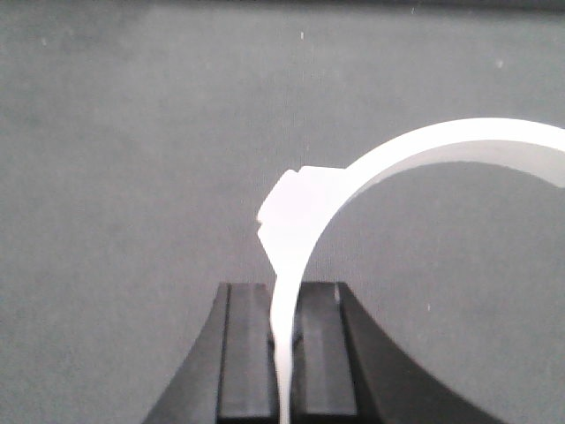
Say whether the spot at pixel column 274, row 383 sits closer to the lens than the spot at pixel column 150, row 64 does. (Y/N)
Y
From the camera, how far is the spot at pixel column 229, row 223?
0.466 m
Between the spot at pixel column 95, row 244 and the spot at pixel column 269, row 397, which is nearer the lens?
the spot at pixel column 269, row 397
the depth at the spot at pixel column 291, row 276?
0.108 m
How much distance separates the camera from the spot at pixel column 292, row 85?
0.643 m
